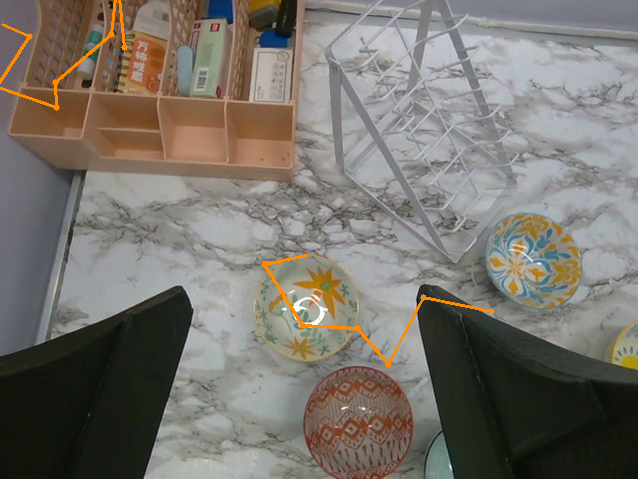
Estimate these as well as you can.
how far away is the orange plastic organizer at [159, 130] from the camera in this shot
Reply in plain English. The orange plastic organizer at [159, 130] sits about 19.2 inches away.
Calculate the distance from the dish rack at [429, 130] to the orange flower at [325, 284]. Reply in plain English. Looks like 11.0 inches.
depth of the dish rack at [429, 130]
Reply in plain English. Its depth is about 22.6 inches.
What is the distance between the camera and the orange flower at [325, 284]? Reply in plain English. Estimated at 19.3 inches.
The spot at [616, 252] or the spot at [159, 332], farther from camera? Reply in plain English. It would be the spot at [616, 252].
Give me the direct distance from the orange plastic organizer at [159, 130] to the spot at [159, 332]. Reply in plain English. Estimated: 17.1 inches.
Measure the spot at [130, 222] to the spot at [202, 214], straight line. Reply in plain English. They're about 3.8 inches apart.
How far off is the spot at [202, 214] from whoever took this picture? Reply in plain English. Its depth is about 20.6 inches.
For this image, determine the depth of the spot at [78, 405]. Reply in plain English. 3.2 inches or so.
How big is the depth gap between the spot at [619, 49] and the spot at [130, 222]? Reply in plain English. Around 4.6 inches, I think.
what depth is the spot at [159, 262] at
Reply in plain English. Roughly 19.9 inches from the viewpoint.
